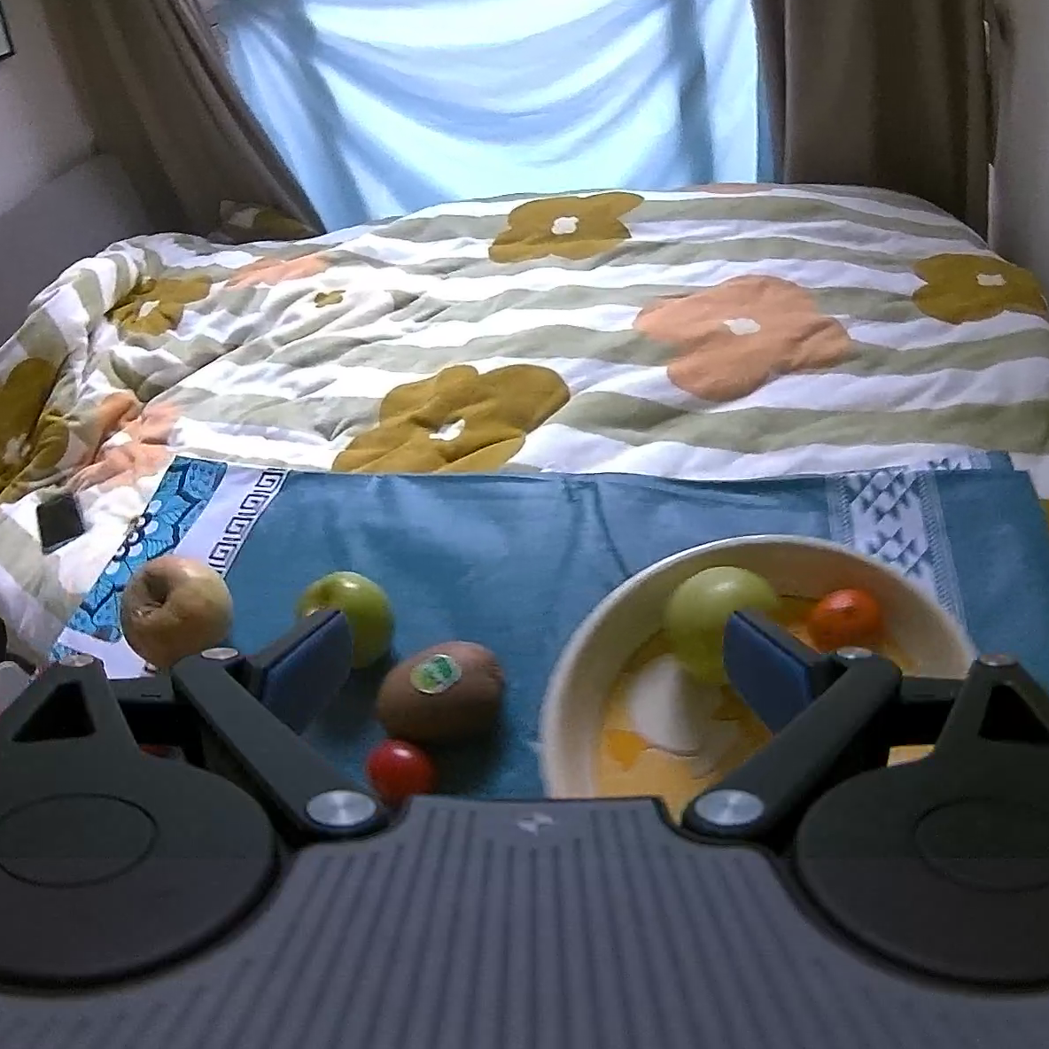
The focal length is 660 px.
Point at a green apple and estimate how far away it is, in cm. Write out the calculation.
Pixel: (698, 613)
Endpoints: (681, 663), (745, 570)
Size in the image = √((745 − 681)² + (663 − 570)²) = 113 px
True size ≈ 5.1 cm
Depth = focal length × true size ÷ size in the image = 660 × 5.1 ÷ 113 = 29.8 cm
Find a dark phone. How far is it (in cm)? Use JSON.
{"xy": [58, 517], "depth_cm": 84.2}
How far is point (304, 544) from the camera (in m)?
0.44
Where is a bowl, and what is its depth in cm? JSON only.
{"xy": [812, 570], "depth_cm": 31.4}
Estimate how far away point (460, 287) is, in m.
1.10
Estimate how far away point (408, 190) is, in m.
1.62
